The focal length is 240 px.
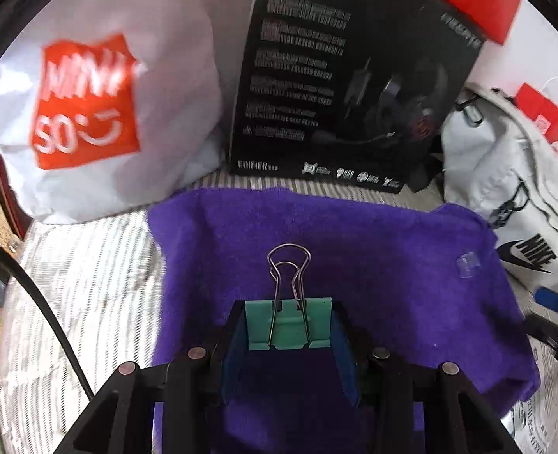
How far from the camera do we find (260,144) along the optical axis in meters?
0.213

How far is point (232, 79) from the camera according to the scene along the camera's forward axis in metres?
0.169

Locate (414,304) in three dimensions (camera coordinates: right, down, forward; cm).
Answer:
(11.5, 6.4, 17.2)

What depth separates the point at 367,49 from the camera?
0.142 meters

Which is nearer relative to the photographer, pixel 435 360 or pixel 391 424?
pixel 391 424

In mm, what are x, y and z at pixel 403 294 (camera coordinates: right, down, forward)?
(105, 56, 177)

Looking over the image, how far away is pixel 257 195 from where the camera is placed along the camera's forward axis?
6.81 inches

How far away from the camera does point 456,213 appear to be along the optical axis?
22.6 centimetres

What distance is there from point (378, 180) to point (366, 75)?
0.424 ft

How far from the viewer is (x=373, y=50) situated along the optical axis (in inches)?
5.60

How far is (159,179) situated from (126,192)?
1.13 inches

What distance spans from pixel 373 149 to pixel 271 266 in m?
0.159

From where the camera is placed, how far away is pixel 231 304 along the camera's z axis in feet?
0.487

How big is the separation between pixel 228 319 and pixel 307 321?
36mm

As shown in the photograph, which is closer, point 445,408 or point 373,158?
point 445,408

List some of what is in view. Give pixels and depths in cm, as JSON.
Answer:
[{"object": "teal binder clip", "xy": [290, 325], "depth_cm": 10.4}, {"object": "purple towel", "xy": [370, 249], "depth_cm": 19.9}]

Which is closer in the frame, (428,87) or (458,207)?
(428,87)

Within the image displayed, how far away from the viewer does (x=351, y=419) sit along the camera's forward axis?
109 millimetres
